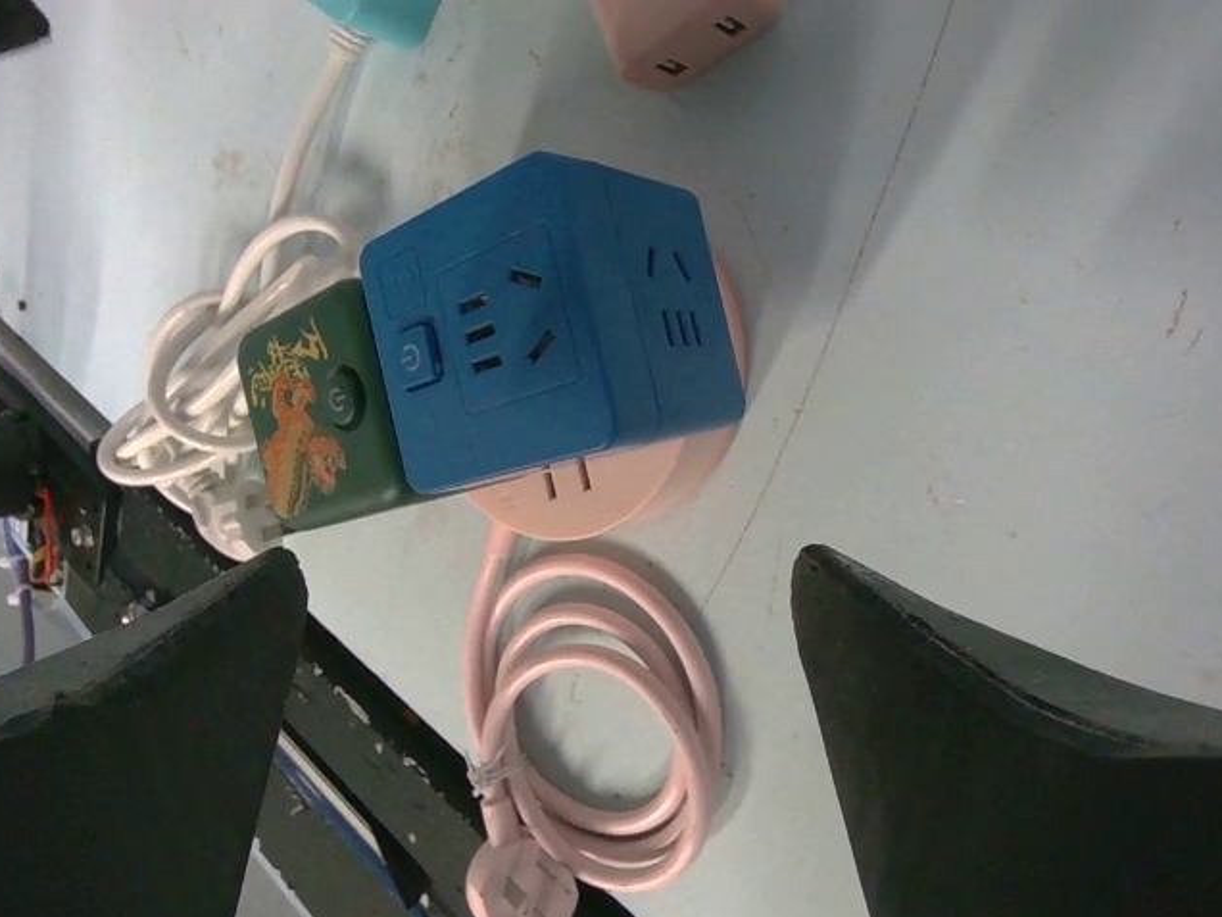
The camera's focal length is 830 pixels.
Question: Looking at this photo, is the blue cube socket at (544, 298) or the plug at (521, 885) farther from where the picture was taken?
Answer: The plug, it's more distant.

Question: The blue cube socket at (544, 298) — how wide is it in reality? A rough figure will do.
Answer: 8 cm wide.

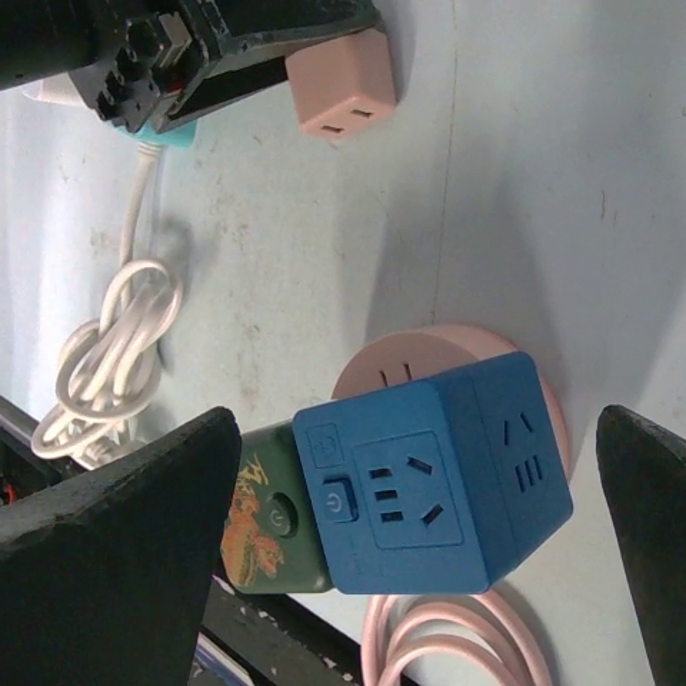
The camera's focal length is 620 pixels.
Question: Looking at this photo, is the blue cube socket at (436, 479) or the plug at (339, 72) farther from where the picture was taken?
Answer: The plug, it's more distant.

